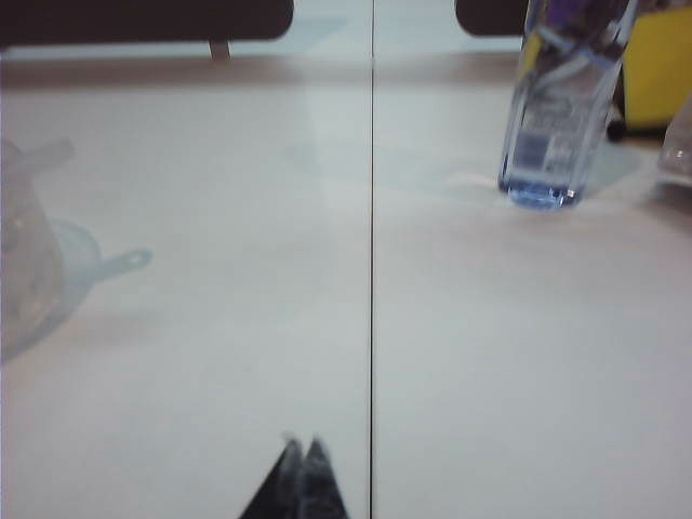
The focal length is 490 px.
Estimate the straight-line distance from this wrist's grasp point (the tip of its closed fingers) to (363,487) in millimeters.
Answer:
124

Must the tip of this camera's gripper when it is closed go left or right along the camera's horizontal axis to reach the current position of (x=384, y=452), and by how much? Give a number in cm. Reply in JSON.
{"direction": "right", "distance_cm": 2.3}

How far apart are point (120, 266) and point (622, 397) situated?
298 mm

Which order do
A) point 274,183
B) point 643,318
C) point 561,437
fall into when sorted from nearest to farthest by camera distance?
point 561,437 → point 643,318 → point 274,183

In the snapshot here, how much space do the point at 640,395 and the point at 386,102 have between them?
383 millimetres

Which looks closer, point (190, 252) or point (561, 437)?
point (561, 437)

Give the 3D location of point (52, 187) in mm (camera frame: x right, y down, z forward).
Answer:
(-243, -57, 401)

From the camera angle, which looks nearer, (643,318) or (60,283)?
(643,318)

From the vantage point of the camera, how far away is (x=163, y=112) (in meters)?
0.515

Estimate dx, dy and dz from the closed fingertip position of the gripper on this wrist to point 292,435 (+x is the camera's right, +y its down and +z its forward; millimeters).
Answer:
(-18, 43, 127)

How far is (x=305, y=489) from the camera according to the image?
0.202m

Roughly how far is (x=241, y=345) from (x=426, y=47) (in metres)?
0.546

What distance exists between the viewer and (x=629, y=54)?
44.2cm

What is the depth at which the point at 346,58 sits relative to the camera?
2.098 ft

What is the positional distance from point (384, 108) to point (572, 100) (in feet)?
0.739

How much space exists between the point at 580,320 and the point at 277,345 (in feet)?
0.549

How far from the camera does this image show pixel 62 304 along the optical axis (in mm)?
295

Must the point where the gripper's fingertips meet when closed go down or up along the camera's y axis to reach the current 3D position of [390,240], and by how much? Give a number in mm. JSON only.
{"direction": "up", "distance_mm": 49}

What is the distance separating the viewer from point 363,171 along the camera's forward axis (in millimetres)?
411

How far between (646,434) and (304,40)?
0.655 meters

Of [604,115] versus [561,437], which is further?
[604,115]

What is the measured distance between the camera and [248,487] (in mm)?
205

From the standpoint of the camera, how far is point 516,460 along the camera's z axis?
0.695 ft

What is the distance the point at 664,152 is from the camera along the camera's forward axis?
35.8 cm

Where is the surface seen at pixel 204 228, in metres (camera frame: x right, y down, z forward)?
(-0.105, -0.021, 0.352)

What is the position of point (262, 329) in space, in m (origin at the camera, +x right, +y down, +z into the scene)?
(-0.050, 0.040, 0.274)

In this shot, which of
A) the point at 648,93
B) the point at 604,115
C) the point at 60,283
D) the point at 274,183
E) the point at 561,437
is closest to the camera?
the point at 561,437
